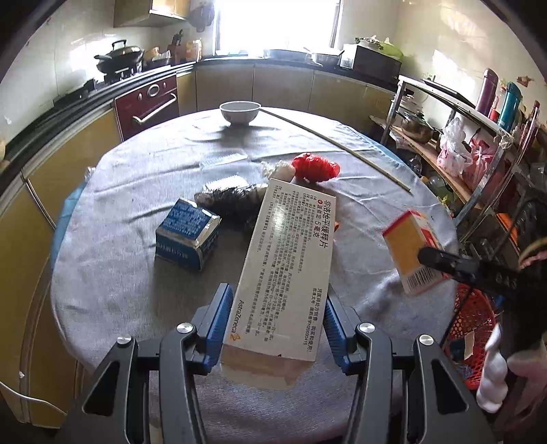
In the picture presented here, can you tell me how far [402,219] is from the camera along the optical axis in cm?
18.8

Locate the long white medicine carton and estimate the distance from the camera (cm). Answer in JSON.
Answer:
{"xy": [285, 273], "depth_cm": 10.3}

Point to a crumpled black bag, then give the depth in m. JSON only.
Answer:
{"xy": [236, 198], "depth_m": 0.270}

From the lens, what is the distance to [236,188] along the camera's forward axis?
0.918 feet

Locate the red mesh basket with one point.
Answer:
(471, 328)

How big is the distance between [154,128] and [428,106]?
1708mm

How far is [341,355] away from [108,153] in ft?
2.152

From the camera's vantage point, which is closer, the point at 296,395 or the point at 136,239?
the point at 296,395

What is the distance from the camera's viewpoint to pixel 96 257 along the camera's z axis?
0.229 metres

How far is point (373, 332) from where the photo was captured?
0.073 meters

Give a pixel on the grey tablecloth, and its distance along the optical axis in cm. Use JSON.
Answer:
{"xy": [112, 273], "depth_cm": 22.0}

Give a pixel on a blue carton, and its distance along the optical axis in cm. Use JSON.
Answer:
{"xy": [186, 239], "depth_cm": 21.9}

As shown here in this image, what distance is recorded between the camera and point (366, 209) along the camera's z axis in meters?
0.344

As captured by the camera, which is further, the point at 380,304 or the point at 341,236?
the point at 341,236

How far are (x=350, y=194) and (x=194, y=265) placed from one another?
0.292 metres

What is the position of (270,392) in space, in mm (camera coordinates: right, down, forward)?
(-3, 151, 160)

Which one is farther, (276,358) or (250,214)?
(250,214)

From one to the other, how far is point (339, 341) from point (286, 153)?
0.430 meters

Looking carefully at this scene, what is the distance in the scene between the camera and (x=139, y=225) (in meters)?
0.277

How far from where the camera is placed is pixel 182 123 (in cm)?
55.2

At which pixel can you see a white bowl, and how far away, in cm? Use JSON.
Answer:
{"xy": [239, 112], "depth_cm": 47.8}

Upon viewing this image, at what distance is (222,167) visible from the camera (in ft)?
1.272

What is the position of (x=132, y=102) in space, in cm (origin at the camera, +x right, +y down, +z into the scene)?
(-54.9, -51.9, 55.9)
